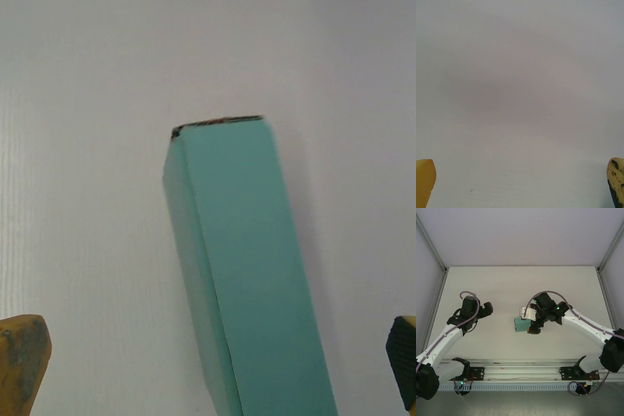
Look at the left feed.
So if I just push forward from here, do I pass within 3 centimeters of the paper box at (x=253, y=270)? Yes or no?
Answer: Yes
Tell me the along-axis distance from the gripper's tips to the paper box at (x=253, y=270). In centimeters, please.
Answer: 4.1 centimeters
